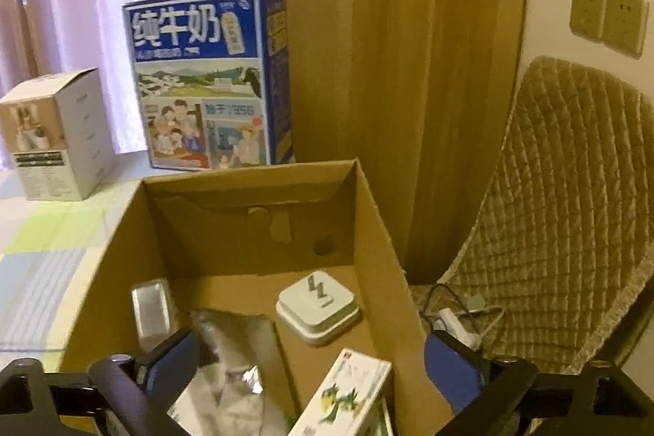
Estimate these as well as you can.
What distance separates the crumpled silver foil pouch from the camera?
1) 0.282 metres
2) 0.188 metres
1

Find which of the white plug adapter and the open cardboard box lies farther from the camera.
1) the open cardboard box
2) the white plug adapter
2

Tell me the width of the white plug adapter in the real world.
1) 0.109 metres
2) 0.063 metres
2

